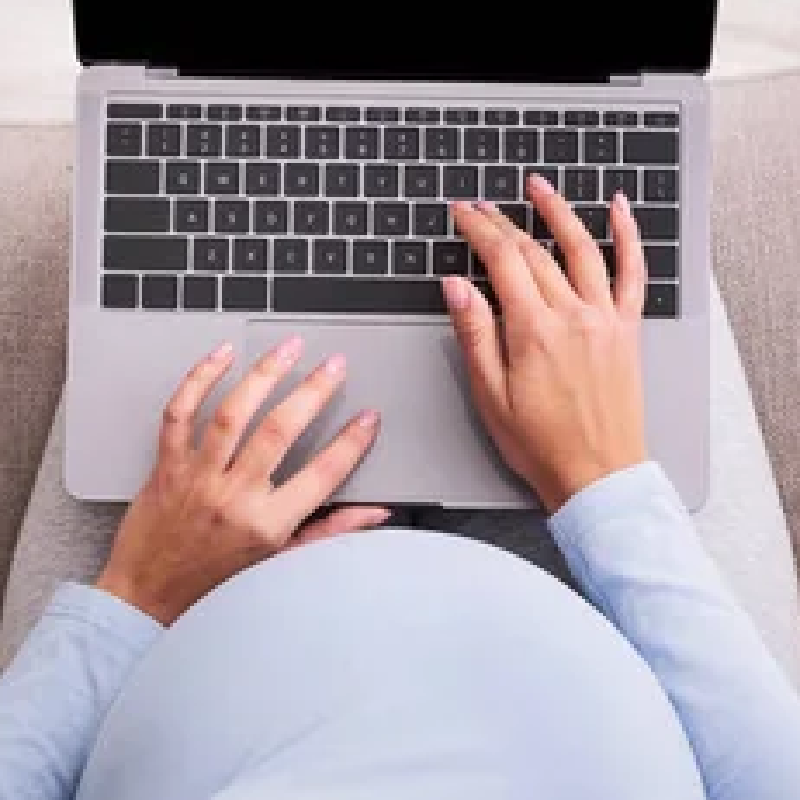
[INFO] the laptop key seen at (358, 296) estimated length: 0.08 meters
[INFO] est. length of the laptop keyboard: 0.27 meters
